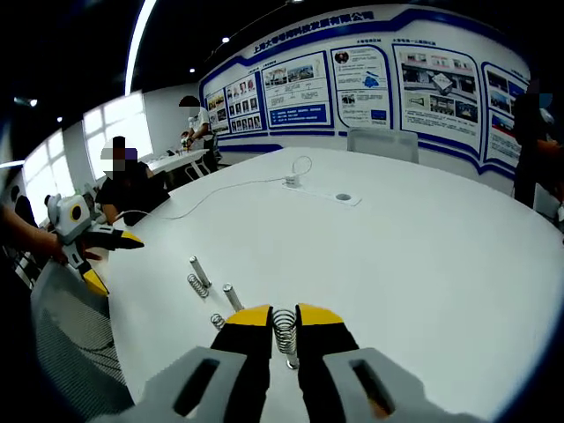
> Could you tell me how far apart the spot at <171, 122> and the spot at <301, 240> really are?
around 186.0 inches
> Could you tell me how far apart the spot at <401, 137> and the spot at <273, 95> really are?
around 88.7 inches
> Could you tell me how far apart the spot at <382, 233> and the spot at <397, 166> really are?
around 21.2 inches
> Give me the range from the camera to the spot at <382, 196>.
around 18.2 inches
> Looking at this photo, is the spot at <397, 166> or the spot at <273, 95> farther from where the picture was taken?
the spot at <273, 95>
> Quick one: the spot at <382, 233> or the spot at <171, 122>, which is farther out from the camera?
the spot at <171, 122>
> Report the depth value at the spot at <401, 137>.
around 32.3 inches
> What's the range from the camera to the spot at <301, 240>?
around 13.5 inches
